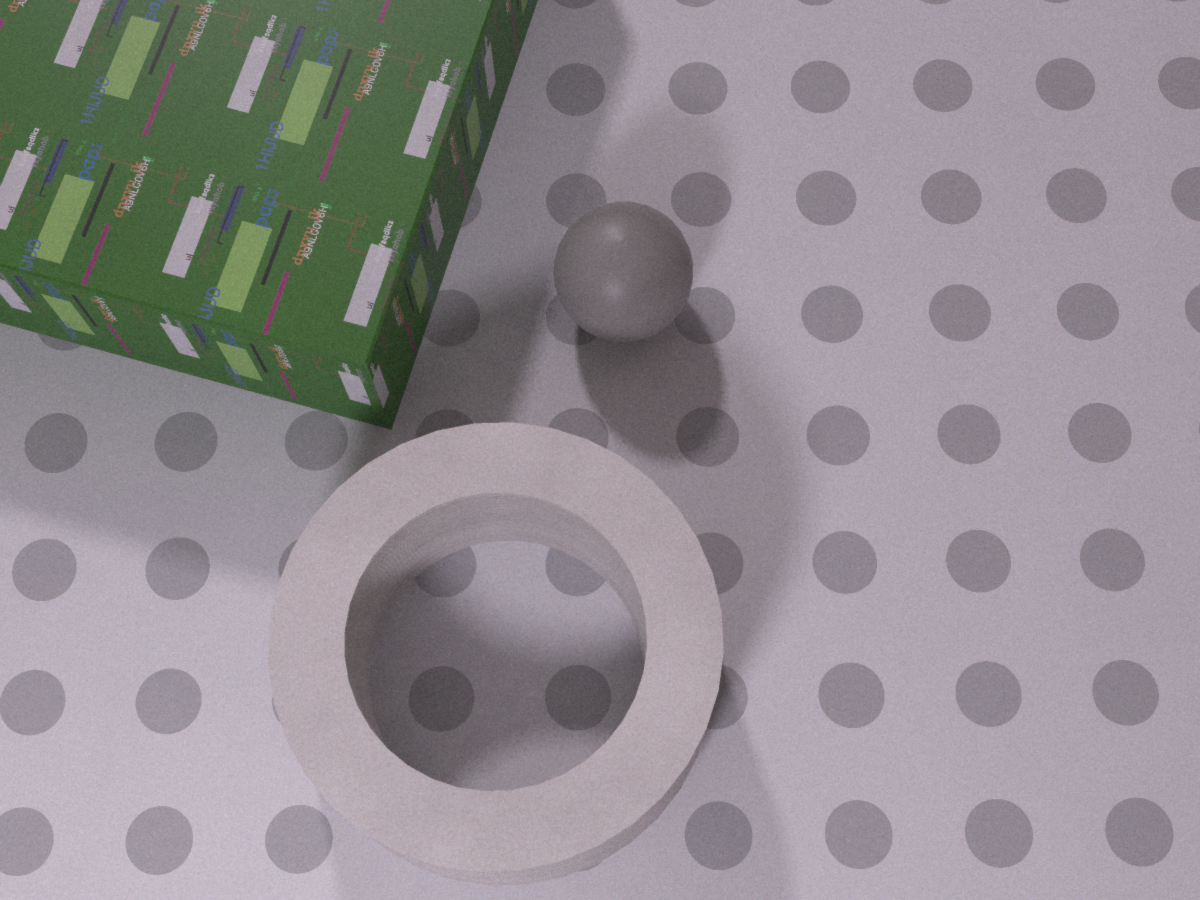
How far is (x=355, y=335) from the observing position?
0.463m

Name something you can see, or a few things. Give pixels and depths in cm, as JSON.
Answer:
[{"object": "ball", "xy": [623, 271], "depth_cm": 48.5}]

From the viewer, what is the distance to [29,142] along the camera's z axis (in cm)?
48.1

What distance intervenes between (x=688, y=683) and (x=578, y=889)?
73 mm

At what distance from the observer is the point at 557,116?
0.543 m

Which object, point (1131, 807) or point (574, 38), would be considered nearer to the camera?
point (1131, 807)

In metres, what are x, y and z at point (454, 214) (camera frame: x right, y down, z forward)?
(-0.042, -0.069, 0.517)

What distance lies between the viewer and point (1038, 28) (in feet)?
1.807

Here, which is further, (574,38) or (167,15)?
(574,38)

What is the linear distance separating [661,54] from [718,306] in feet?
0.281

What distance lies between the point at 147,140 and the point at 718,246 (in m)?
0.167

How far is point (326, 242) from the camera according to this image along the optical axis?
1.547ft

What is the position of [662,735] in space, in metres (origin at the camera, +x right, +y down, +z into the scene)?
(0.015, 0.070, 0.437)

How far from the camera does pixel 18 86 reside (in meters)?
0.487

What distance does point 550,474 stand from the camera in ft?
1.501

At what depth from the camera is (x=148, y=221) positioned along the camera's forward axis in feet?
1.554

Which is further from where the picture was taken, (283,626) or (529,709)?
(529,709)
